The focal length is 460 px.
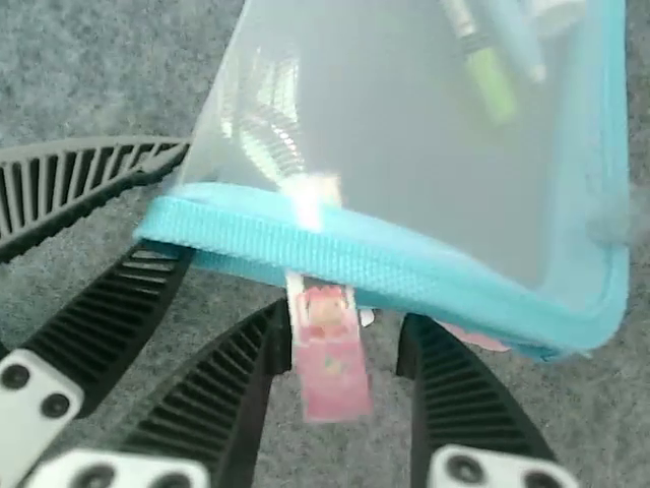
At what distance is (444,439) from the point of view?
0.083m

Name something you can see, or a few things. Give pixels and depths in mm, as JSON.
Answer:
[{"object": "pull tag", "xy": [328, 356], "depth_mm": 109}]

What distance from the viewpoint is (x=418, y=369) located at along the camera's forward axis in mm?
104

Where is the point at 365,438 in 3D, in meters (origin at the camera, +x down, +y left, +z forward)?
(0.107, -0.016, 0.252)

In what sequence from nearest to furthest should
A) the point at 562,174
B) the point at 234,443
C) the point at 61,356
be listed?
the point at 234,443, the point at 61,356, the point at 562,174

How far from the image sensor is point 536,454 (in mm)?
80

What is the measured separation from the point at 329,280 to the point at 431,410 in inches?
1.43

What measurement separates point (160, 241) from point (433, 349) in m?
0.073

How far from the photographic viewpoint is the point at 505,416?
0.089 metres

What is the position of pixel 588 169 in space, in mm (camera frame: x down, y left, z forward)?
(-34, -115, 209)

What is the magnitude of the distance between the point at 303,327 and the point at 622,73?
7.82 inches

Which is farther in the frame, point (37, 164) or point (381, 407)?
point (381, 407)

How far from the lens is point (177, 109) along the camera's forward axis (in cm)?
21.2

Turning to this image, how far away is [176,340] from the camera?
236 millimetres

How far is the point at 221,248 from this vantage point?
11.0 centimetres

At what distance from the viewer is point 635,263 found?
0.239 metres

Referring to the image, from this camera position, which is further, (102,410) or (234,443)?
(102,410)

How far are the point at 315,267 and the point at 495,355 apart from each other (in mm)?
173
